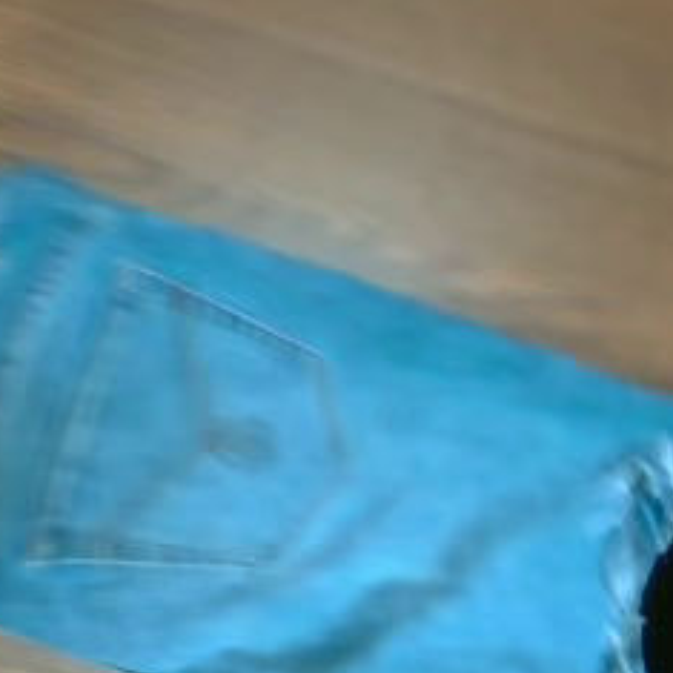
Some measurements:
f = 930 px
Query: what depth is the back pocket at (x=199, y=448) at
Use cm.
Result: Looking through the camera, the back pocket at (x=199, y=448) is about 47.4 centimetres away.
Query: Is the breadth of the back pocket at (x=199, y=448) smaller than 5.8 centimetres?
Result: No.
